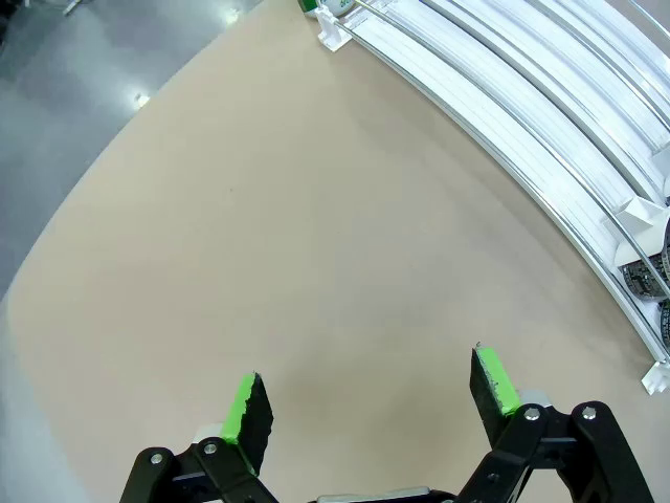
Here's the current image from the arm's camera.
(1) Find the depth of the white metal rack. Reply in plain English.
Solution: The camera is 23.1cm from the white metal rack.
